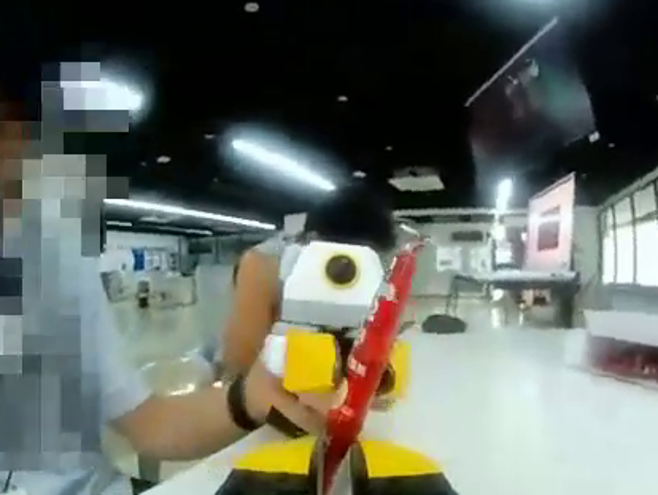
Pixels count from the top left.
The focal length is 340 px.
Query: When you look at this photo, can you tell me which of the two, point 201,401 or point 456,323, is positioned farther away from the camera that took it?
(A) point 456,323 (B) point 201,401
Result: (A)
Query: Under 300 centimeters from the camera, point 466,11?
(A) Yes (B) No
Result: (A)
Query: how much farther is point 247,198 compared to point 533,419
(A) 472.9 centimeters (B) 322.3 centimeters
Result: (A)
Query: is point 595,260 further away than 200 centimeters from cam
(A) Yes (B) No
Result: (A)
